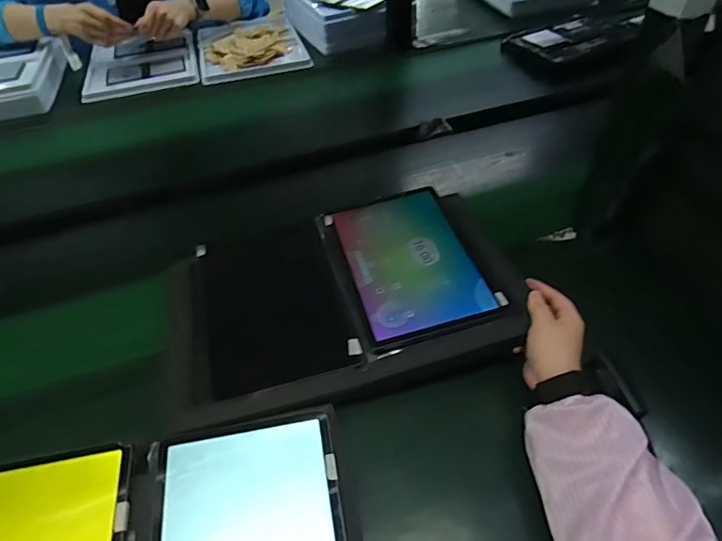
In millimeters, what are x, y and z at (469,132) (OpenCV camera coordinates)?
(200, -254, 920)

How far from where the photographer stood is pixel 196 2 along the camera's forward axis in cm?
116.7

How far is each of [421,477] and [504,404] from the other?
115 millimetres

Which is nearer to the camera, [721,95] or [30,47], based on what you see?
[721,95]

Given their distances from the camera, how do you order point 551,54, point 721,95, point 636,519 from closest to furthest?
point 636,519, point 721,95, point 551,54

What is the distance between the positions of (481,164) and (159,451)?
2.130 feet

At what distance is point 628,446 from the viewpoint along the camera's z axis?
1.420ft

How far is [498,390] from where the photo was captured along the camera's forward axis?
0.530m

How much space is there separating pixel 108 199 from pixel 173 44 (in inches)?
26.61

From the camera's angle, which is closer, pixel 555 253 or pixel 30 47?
pixel 555 253

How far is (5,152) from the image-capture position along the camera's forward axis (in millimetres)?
874

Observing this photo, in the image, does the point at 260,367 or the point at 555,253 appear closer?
the point at 260,367

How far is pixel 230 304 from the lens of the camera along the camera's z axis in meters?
0.607

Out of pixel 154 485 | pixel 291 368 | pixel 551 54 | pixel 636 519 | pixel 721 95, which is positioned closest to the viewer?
pixel 636 519

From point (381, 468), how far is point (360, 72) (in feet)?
2.828

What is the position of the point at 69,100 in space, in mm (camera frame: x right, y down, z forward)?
(-614, -358, 1046)

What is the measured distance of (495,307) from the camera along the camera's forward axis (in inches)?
22.53

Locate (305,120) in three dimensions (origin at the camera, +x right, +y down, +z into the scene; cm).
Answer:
(-10.8, -29.2, 96.9)

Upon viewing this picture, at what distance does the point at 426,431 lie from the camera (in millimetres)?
519

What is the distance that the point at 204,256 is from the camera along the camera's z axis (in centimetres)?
67.7

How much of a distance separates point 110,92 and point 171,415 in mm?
849

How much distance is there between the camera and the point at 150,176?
0.784 meters

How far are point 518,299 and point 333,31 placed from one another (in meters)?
0.831
